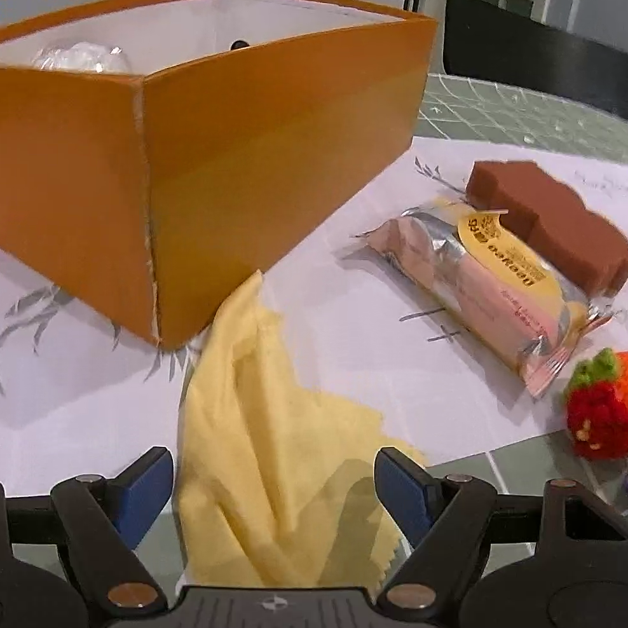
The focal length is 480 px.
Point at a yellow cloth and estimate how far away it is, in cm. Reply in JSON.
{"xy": [277, 460], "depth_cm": 15.8}
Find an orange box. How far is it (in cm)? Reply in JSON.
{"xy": [170, 174], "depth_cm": 14.2}
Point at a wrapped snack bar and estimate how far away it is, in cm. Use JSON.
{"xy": [480, 288], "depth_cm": 20.0}
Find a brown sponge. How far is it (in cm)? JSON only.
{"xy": [551, 219], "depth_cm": 24.3}
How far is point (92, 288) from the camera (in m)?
0.20
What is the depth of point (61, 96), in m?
0.13
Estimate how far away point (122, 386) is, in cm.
18.5
